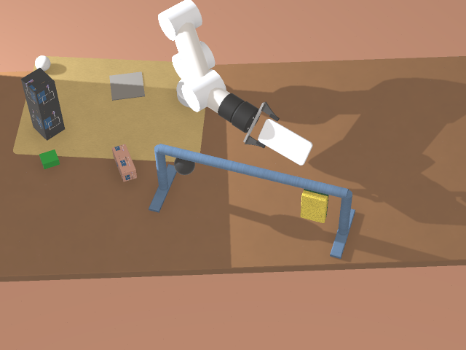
Is the sponge seen at x=314, y=205 set back farther from the camera than the tile seen at x=127, y=86?
No.

At what distance from the camera does the box seen at x=124, y=162 appear?
300 centimetres.

How far away from the viewer does the ball seen at x=183, y=166 sit?
284 centimetres.

What is the depth value of the spot at x=378, y=335?
345 centimetres.

please estimate depth for the spot at x=12, y=11
437 centimetres.

how far away is the tile seen at x=127, y=86 from the ball seen at x=183, y=166
49 centimetres.

is the spot at x=182, y=75 closer than 240 centimetres to the camera
No.

what is distance between the spot at x=118, y=80 and the box seen at x=124, y=162
35 centimetres.

